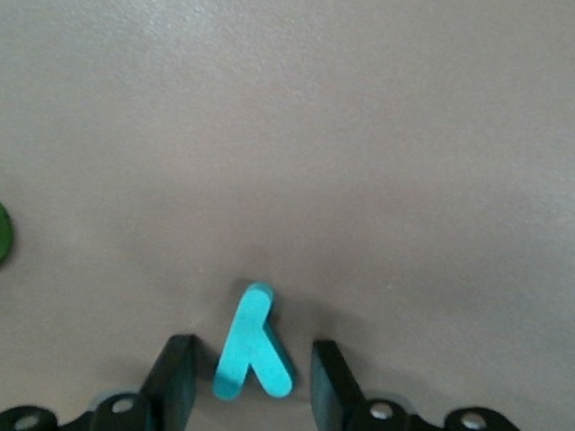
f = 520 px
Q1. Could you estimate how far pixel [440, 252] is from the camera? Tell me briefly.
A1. The camera is separated from pixel [440, 252] by 15.1 centimetres.

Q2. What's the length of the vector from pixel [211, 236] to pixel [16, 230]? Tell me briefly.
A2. Measured in 3D, the distance from pixel [211, 236] to pixel [16, 230] is 6.0 centimetres.

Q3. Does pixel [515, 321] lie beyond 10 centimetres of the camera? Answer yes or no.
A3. yes

